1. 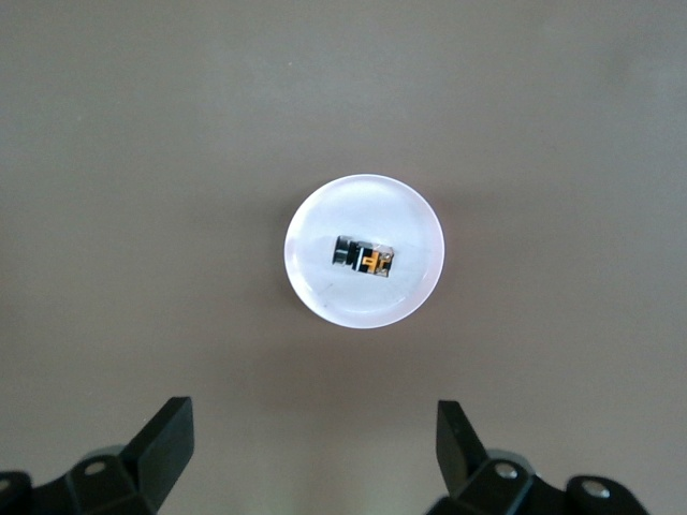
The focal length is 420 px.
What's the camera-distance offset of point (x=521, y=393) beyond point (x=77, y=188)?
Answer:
3.1 inches.
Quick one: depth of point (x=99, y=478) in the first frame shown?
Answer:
4.0 inches.
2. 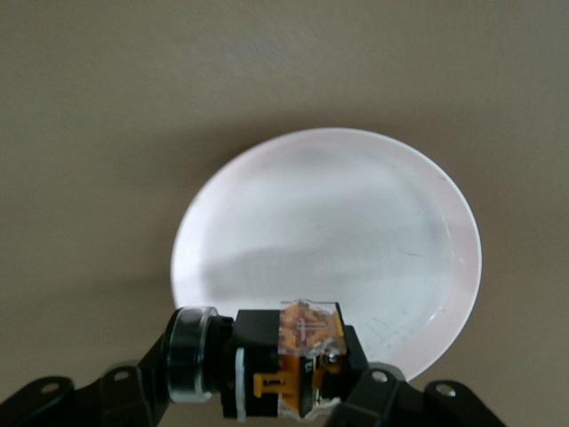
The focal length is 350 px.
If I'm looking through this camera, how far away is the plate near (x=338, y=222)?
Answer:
8.3 inches.
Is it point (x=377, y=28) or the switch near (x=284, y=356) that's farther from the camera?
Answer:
Point (x=377, y=28).
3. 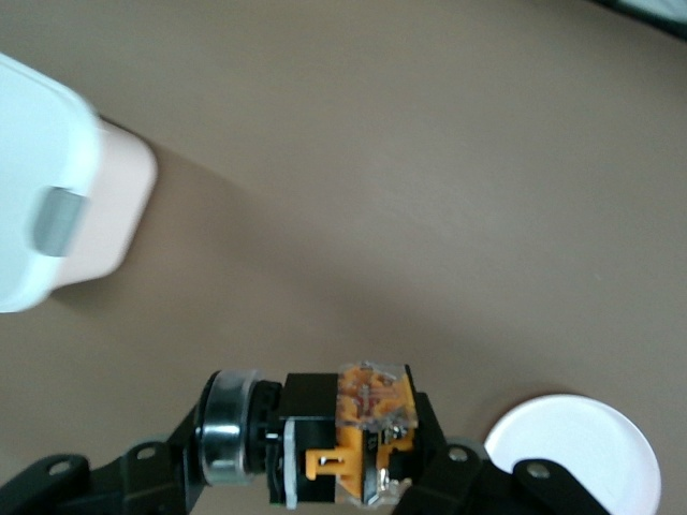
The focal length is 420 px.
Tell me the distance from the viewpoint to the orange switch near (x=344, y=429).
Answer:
4.7 inches.
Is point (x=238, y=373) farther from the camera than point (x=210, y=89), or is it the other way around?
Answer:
Point (x=210, y=89).
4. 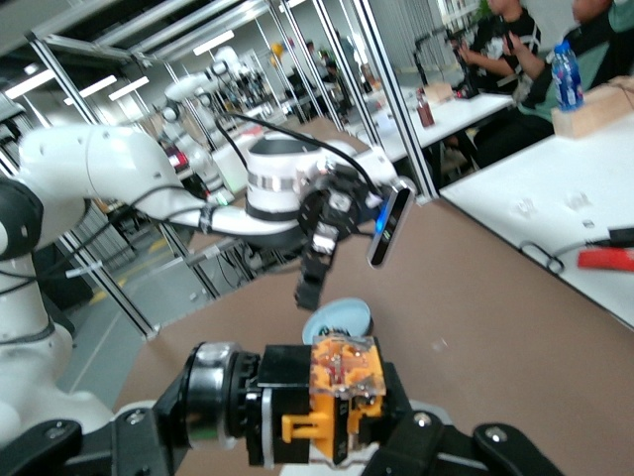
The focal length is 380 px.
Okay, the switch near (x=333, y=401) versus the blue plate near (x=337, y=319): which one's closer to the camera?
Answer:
The switch.
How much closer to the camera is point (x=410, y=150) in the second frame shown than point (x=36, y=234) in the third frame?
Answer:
8.3 inches.
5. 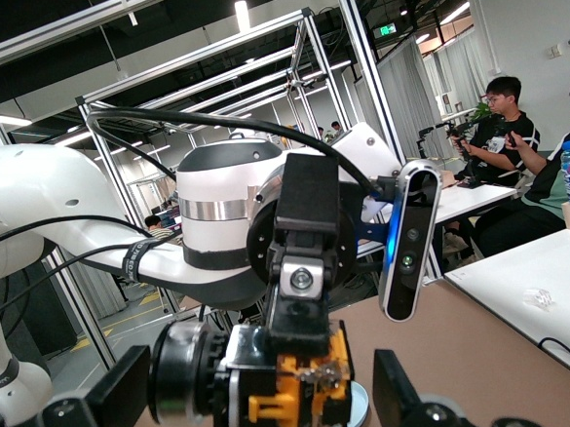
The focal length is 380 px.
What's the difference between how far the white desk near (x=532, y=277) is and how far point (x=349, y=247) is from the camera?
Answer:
32.2 inches.
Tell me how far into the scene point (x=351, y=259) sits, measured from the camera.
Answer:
10.2 inches.
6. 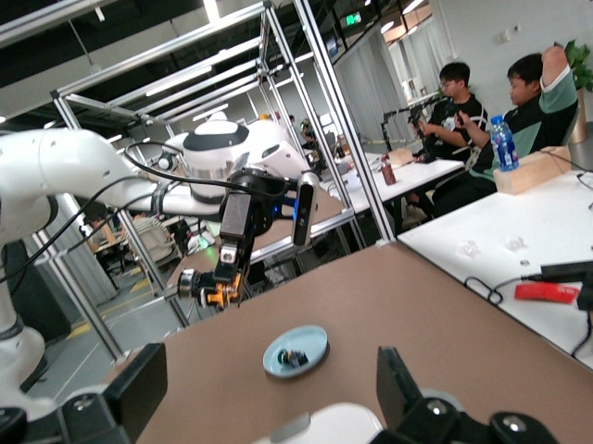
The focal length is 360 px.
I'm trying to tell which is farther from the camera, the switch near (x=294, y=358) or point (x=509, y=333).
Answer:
The switch near (x=294, y=358).
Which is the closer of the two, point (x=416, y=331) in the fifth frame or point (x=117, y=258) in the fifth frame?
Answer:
Point (x=117, y=258) in the fifth frame.
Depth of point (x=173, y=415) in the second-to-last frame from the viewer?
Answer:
6.3 inches.
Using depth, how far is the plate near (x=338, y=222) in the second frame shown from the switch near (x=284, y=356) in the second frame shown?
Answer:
4.2 inches.
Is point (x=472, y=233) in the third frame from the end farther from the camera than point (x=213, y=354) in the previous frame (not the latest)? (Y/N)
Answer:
Y.
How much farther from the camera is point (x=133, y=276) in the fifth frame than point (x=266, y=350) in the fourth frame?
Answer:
9.6 inches.
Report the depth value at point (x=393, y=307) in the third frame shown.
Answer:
19.7 inches.
